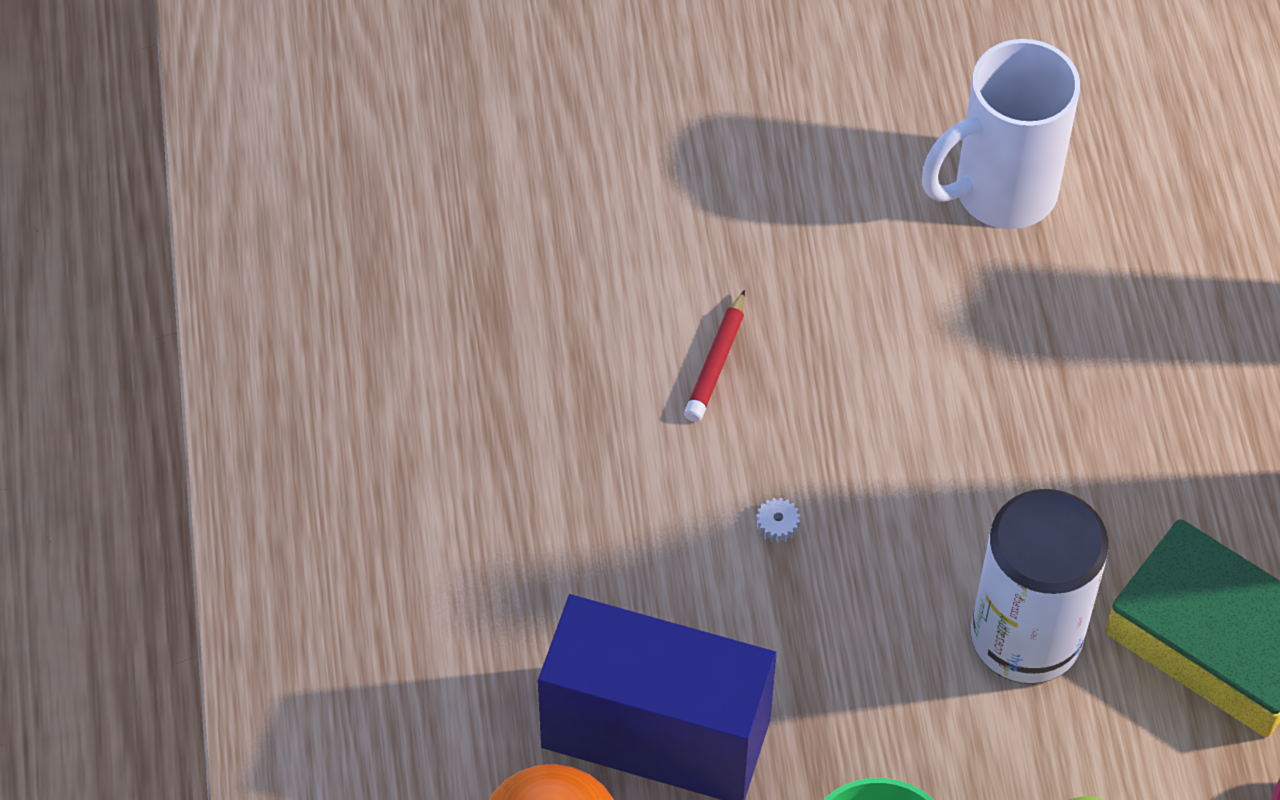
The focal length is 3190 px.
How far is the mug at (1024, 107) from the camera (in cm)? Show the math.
True span ≈ 12.3 cm
Edge pixels: (974, 216), (1053, 47)
Span in the image = √((1053 − 974)² + (216 − 47)²) = 187 px
Depth = focal length × true span / span in the image = 3190 × 12.3 / 187 = 209.8 cm
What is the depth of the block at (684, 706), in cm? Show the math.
True span ≈ 13.3 cm
Edge pixels: (543, 667), (766, 730)
Span in the image = √((766 − 543)² + (730 − 667)²) = 232 px
Depth = focal length × true span / span in the image = 3190 × 13.3 / 232 = 182.9 cm
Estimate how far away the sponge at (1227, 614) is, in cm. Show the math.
True span ≈ 8.1 cm
Edge pixels: (1183, 683), (1258, 567)
Span in the image = √((1258 − 1183)² + (683 − 567)²) = 138 px
Depth = focal length × true span / span in the image = 3190 × 8.1 / 138 = 187.2 cm
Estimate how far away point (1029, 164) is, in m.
1.965
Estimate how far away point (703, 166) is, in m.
2.049
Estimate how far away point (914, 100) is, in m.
2.077
